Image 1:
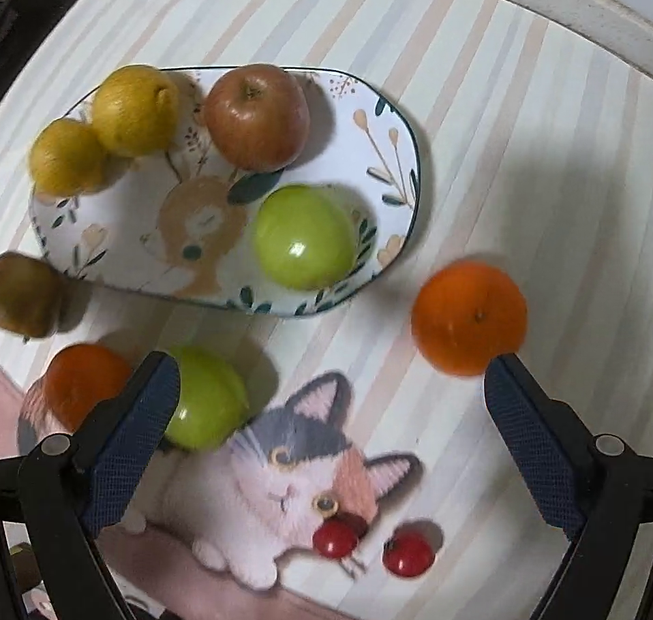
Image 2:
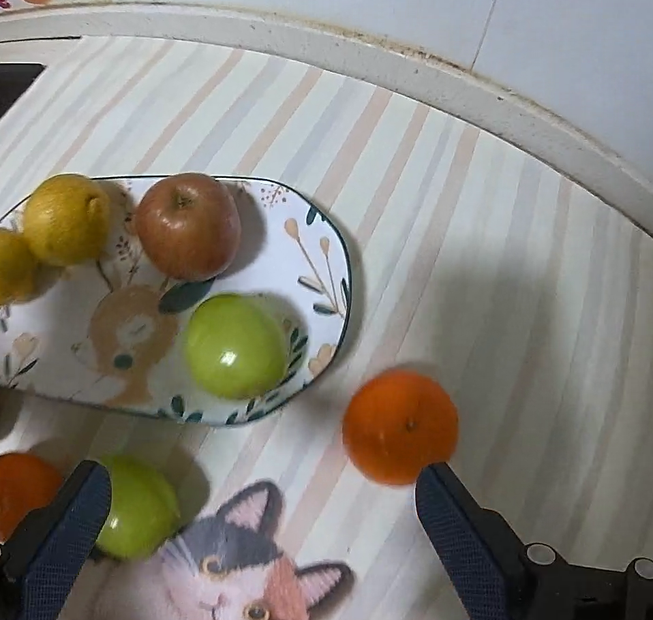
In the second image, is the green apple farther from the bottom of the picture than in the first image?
no

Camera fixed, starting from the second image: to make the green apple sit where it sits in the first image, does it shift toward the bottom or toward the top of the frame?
toward the top

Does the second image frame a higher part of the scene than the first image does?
yes

